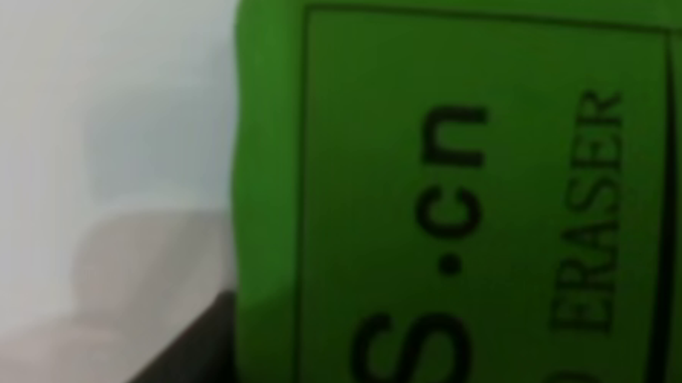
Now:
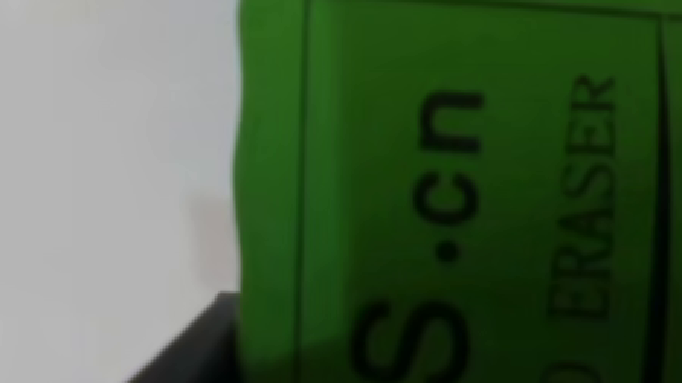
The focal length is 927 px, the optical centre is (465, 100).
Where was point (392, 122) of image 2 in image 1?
moved
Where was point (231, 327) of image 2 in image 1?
on the gripper
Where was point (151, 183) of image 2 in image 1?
out of view
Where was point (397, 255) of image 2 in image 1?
moved
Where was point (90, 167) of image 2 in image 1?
out of view
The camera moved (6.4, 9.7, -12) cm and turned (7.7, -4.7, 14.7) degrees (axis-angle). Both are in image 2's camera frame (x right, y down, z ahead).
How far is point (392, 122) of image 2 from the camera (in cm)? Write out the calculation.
Match in image 1: it moved, so can't triangulate
Estimated depth ≈ 9.4 cm
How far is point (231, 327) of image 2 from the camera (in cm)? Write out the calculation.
Match in image 1: it moves with the camera, so can't triangulate
Estimated depth ≈ 10.5 cm
